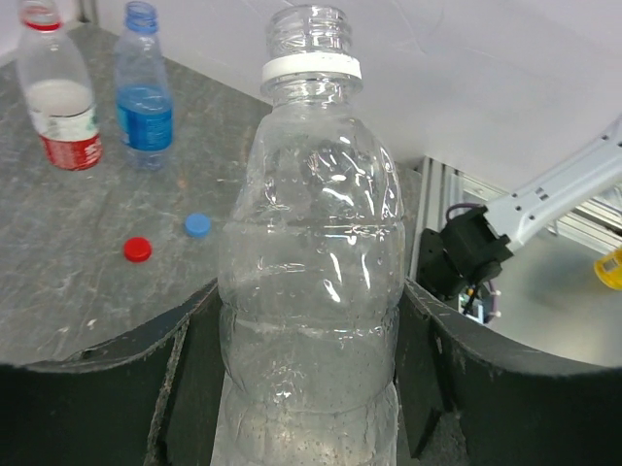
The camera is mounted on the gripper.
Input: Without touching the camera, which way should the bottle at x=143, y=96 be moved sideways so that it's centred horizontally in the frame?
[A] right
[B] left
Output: A
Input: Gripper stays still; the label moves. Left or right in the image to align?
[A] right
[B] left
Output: A
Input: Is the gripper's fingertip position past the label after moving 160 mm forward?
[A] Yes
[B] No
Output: B
